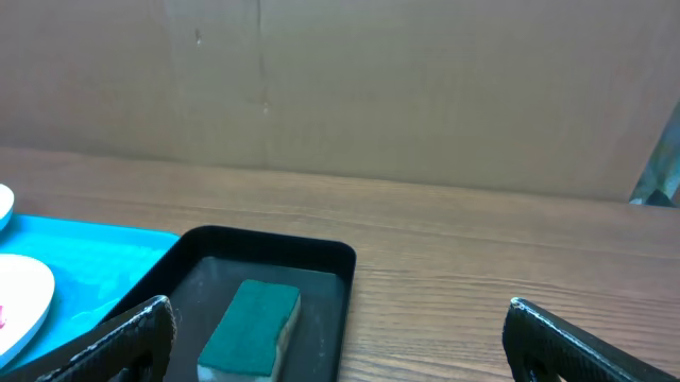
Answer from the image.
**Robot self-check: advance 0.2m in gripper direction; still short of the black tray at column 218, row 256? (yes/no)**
Yes.

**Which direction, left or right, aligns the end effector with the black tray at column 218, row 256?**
Left.

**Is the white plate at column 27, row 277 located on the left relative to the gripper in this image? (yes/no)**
Yes.

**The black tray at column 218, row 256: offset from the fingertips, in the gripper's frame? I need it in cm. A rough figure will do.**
Left 14cm, down 16cm, forward 25cm.

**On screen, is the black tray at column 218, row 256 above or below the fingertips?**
Above.

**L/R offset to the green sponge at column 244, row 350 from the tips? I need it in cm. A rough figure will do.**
Left 7cm.

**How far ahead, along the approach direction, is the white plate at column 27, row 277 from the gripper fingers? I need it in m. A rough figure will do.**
0.20m.

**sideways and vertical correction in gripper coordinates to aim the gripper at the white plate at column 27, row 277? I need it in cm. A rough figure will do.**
Left 31cm, down 15cm.

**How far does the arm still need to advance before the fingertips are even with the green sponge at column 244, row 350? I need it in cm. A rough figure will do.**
11cm.

